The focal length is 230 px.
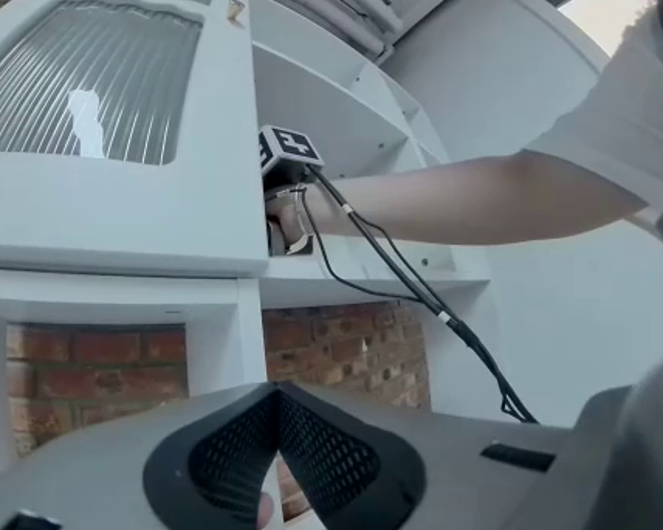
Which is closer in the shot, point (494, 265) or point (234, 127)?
point (234, 127)

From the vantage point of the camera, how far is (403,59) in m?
1.153

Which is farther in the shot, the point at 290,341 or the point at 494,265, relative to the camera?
the point at 494,265

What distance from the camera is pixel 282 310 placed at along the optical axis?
51.2cm

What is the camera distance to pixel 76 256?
69 mm

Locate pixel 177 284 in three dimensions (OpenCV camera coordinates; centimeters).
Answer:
(-8.4, 1.1, 11.0)

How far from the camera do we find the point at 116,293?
0.086 meters

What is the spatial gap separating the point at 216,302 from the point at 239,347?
0.102 feet

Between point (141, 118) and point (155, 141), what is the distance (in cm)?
2.5

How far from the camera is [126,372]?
26.6 centimetres

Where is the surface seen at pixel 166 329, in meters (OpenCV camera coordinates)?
(-0.279, 0.114, 0.330)

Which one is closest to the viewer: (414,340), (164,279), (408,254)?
(164,279)

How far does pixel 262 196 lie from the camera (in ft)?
0.479

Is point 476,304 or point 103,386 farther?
point 476,304

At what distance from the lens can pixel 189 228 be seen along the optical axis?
0.355ft

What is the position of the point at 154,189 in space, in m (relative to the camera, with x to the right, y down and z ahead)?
(-0.094, -0.042, 0.099)

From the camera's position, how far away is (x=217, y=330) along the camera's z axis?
0.522 ft

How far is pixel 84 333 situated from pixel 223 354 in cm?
32.3

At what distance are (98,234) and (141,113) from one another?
0.314ft

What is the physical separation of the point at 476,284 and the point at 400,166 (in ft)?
1.327

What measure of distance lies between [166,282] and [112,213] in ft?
0.154

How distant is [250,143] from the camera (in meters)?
0.152

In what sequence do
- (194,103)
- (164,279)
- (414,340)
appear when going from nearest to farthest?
1. (164,279)
2. (194,103)
3. (414,340)
